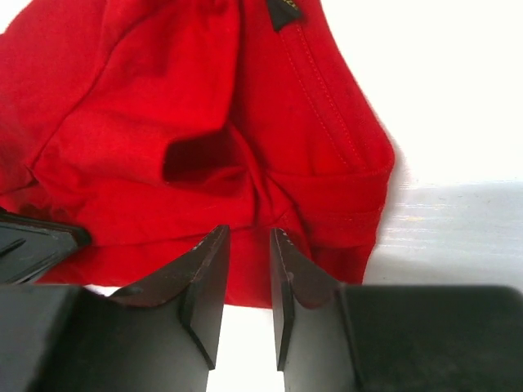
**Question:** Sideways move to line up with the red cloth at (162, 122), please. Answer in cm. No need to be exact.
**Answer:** Approximately 5 centimeters to the left.

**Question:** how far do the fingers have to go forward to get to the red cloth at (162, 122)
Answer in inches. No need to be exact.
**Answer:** Looks like 2 inches.

